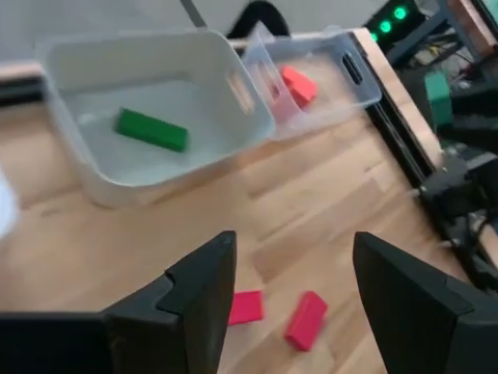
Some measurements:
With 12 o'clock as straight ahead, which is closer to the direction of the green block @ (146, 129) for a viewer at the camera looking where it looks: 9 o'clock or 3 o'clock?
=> 9 o'clock
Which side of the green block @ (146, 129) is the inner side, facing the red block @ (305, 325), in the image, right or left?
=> right
